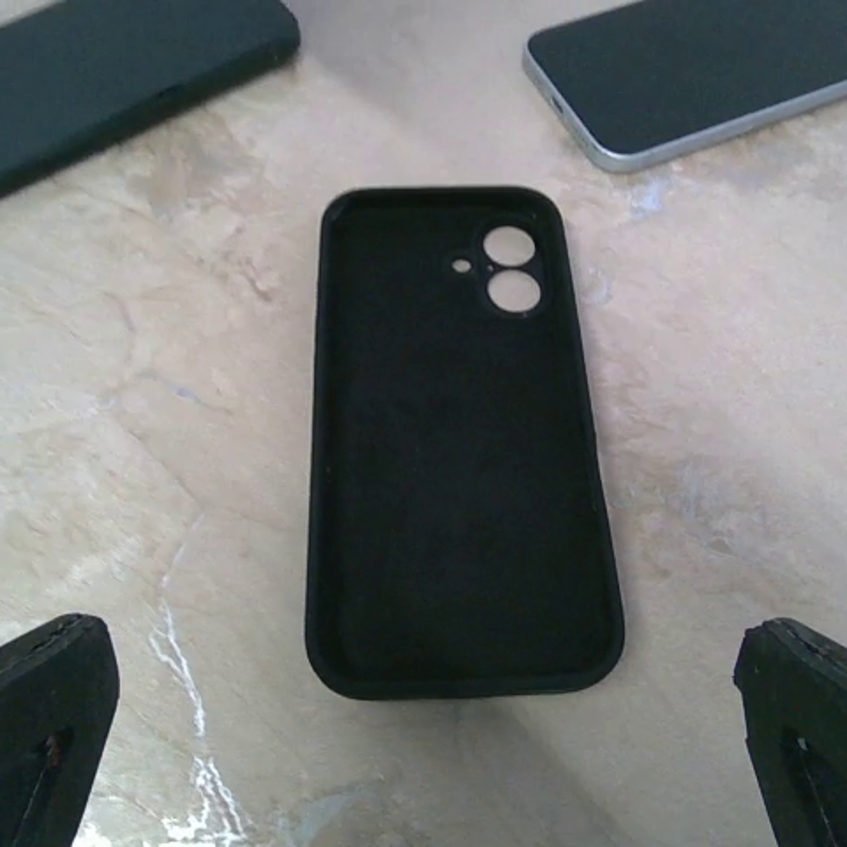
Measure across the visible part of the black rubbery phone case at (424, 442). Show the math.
Real size ≈ 7.9 cm
Edge pixels: (312, 444), (596, 440)
Apparent size = √((596 − 312)² + (444 − 440)²) = 284 px
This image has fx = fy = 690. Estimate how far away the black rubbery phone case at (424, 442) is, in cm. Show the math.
Distance from the camera = focal length × real size / apparent size = 690 × 7.9 / 284 = 19.2 cm
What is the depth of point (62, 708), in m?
0.08
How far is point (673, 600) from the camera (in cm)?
17.8
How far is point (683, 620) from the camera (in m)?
0.18
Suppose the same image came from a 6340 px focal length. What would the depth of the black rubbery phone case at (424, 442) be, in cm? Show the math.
Distance from the camera = focal length × real size / apparent size = 6340 × 7.9 / 284 = 176.4 cm
